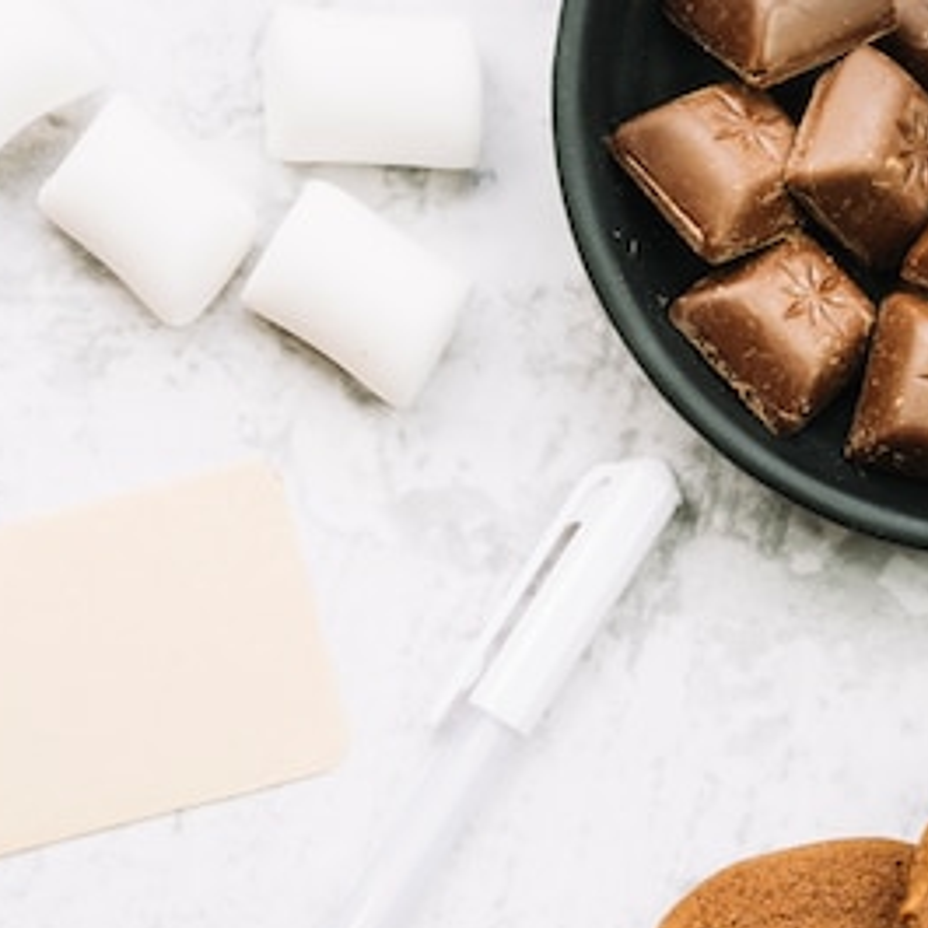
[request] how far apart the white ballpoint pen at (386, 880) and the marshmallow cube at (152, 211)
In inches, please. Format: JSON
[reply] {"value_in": 3.7}
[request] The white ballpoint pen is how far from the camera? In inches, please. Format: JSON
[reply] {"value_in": 16.9}
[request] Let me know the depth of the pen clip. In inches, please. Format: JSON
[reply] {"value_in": 16.7}
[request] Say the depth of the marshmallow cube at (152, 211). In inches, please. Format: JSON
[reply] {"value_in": 16.7}
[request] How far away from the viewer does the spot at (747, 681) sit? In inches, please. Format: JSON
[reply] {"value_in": 17.0}
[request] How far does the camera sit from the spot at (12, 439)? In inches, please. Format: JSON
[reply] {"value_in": 17.3}
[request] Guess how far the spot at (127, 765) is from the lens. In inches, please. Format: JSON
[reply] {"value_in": 17.2}
